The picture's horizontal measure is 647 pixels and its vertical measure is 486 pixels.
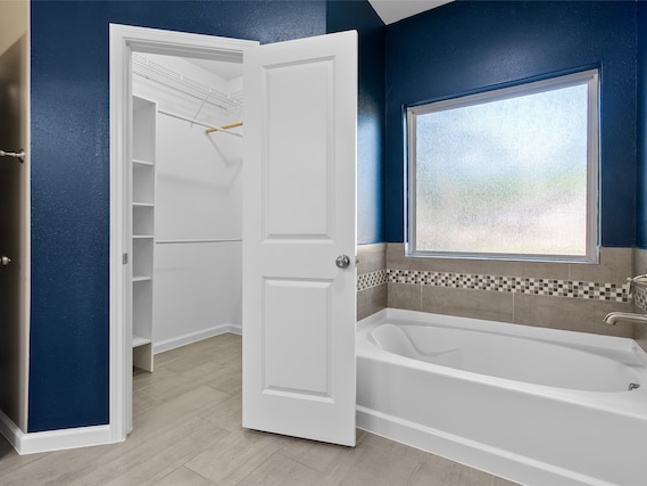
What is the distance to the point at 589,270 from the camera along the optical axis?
2110 mm

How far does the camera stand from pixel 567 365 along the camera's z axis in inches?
80.5

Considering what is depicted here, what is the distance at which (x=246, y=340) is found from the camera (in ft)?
6.30

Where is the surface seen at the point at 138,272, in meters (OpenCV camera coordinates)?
(-1.48, 0.24, 2.86)

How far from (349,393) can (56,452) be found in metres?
1.44

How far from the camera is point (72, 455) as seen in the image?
5.57ft

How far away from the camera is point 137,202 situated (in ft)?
9.32

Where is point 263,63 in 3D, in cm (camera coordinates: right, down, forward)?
(-31, -92, 185)

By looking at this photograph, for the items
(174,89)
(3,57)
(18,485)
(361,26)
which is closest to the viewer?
(18,485)

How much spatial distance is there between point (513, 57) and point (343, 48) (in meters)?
1.28

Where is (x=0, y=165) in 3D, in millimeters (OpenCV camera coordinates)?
(-1744, -417, 1933)

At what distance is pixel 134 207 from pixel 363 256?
1.83 meters

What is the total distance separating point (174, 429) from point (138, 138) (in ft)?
6.99

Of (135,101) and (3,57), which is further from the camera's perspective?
(135,101)

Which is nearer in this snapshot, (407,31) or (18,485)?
(18,485)

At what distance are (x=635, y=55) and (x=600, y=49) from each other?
6.5 inches

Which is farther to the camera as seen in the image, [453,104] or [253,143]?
[453,104]

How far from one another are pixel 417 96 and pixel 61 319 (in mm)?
2610

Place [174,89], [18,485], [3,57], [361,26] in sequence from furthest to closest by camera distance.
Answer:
[174,89] → [361,26] → [3,57] → [18,485]

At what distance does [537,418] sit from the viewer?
152 cm

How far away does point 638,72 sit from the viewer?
1953mm

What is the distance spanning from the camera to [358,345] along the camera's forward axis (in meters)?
2.10

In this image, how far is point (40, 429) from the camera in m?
1.74
